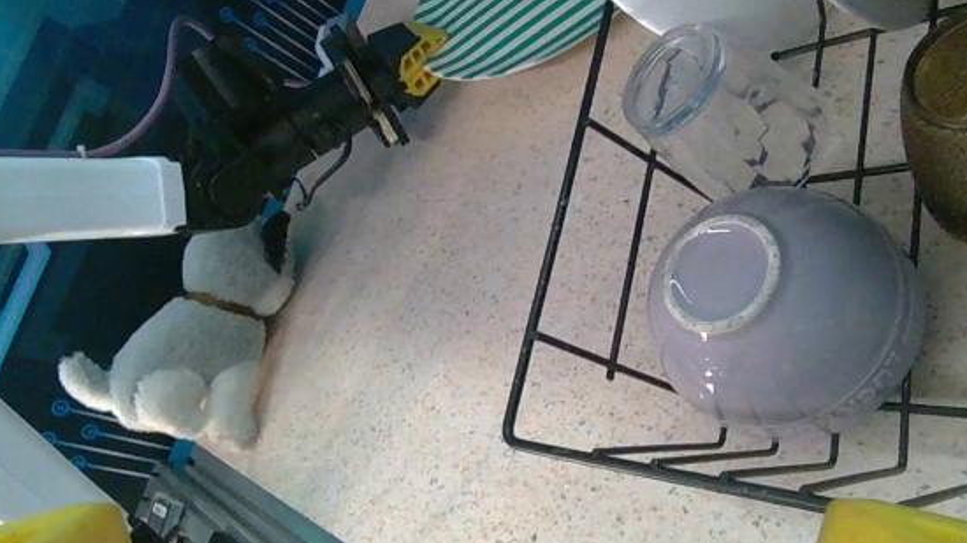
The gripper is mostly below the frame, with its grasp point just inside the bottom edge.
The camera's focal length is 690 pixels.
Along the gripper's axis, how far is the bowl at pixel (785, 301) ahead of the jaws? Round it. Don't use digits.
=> six inches
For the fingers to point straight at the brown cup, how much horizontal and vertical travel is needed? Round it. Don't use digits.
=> right: seven inches, up: one inch
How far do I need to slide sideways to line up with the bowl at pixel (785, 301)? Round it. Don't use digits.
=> right: five inches
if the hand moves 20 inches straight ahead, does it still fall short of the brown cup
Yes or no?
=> no
